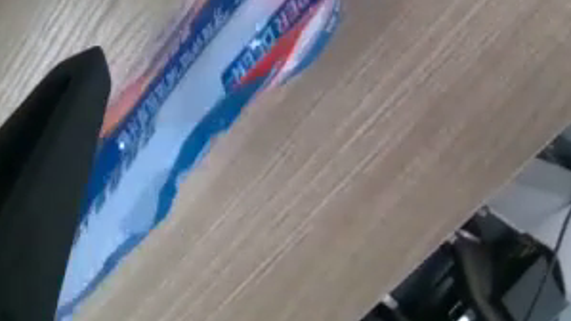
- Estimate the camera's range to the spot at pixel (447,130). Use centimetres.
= 32.8
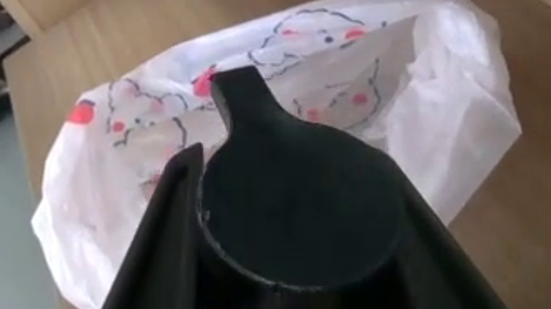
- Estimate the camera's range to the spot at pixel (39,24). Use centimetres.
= 72.5
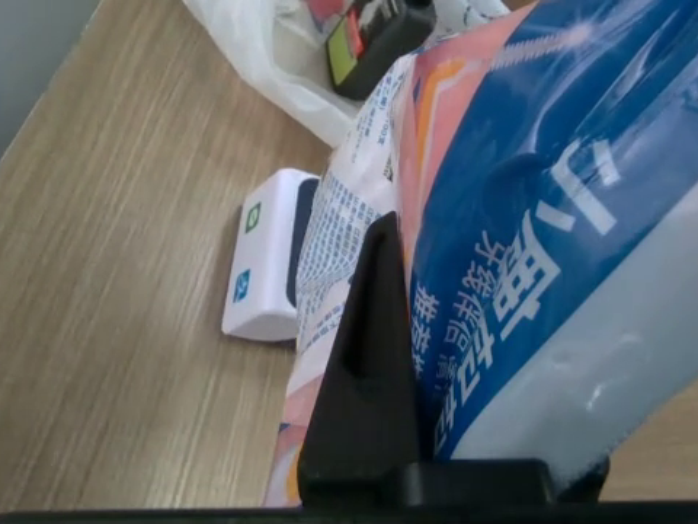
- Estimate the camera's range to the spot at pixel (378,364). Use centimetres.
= 8.1
